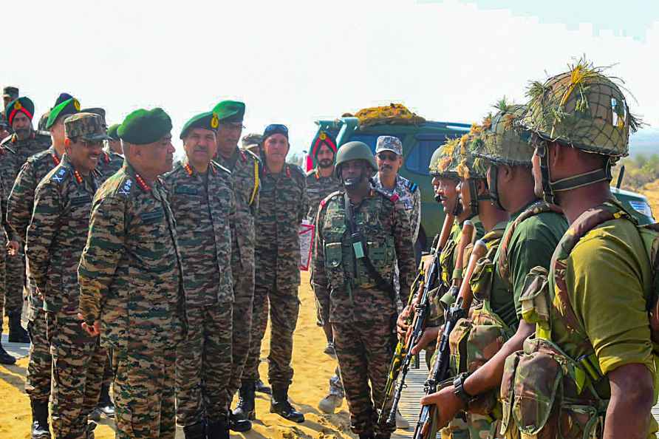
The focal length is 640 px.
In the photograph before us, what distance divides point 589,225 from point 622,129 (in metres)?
0.37

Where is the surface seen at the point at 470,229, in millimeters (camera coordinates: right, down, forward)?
(811, 57, 3676)

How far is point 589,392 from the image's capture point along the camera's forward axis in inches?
79.7

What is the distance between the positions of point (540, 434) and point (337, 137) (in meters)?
8.28

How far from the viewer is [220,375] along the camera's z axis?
4.96 meters

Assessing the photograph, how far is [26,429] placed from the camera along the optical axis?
210 inches

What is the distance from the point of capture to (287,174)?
636cm

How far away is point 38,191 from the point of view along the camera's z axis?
4.50 m

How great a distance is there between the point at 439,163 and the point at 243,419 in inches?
116

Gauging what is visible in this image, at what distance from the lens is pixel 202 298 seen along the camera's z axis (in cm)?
482

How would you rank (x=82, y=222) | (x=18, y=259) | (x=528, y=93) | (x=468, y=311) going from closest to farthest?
(x=528, y=93), (x=468, y=311), (x=82, y=222), (x=18, y=259)

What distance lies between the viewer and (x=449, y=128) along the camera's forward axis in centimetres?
1027

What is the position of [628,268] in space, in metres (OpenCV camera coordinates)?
(0.82, 0.13, 1.74)

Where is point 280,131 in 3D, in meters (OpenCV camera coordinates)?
(-0.49, -0.87, 6.31)

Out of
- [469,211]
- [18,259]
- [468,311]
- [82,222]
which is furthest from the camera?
[18,259]

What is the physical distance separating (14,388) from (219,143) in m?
3.23

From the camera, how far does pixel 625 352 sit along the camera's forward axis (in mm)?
1727

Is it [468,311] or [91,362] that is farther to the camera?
[91,362]

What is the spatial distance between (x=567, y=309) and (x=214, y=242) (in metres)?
3.38

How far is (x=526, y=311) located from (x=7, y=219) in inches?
166

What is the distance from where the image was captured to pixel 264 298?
6230mm

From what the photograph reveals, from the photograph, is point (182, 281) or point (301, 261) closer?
point (182, 281)
